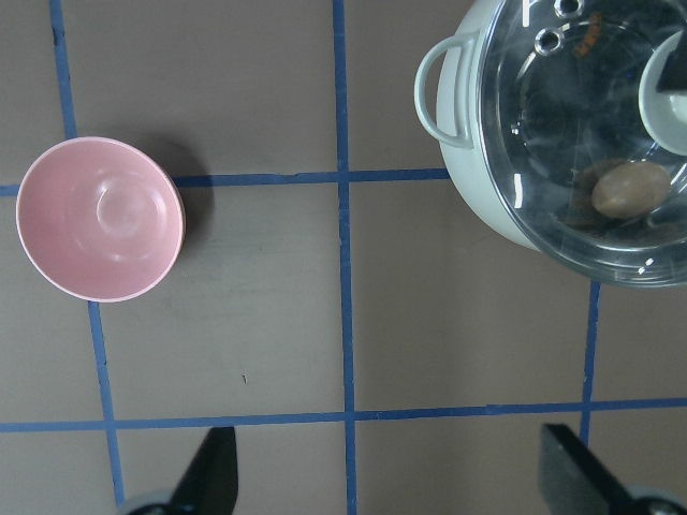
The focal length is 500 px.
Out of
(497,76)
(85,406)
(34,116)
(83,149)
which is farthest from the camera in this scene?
(85,406)

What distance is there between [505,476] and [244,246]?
14.11 inches

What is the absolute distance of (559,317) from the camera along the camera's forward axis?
1.586ft

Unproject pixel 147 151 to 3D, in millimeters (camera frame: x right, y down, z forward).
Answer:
(-181, -94, 447)

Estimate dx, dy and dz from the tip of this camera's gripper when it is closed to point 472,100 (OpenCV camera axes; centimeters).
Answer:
(6.8, -15.8, 15.6)

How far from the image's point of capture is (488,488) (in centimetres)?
52.0

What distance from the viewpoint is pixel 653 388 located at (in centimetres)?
50.0

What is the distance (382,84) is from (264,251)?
0.609 feet

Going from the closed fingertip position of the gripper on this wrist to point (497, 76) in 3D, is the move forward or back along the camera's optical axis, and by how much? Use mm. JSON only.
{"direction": "forward", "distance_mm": 154}

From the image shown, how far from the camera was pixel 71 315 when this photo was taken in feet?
1.562

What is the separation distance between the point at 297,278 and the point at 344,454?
191mm

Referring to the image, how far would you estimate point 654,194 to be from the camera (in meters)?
0.342

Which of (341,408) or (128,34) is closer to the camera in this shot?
(128,34)

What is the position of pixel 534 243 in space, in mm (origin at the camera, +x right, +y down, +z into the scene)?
(126, -9, 336)

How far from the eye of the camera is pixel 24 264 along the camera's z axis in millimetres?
465

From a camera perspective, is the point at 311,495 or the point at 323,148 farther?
the point at 311,495

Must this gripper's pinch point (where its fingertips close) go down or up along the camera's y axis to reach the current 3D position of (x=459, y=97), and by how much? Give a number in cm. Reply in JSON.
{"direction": "up", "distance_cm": 16.4}

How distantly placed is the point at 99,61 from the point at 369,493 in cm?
48.9

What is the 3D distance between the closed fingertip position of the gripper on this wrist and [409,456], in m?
0.384

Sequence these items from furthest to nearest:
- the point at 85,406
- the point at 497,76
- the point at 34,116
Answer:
1. the point at 85,406
2. the point at 34,116
3. the point at 497,76

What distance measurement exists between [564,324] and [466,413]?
13.1cm

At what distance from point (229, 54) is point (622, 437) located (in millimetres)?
536

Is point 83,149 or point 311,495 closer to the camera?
point 83,149

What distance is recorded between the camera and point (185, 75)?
0.434 meters

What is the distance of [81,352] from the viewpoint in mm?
484

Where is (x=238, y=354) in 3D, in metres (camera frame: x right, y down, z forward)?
(-0.107, 0.096, 0.487)

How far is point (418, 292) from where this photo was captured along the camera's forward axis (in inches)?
18.77
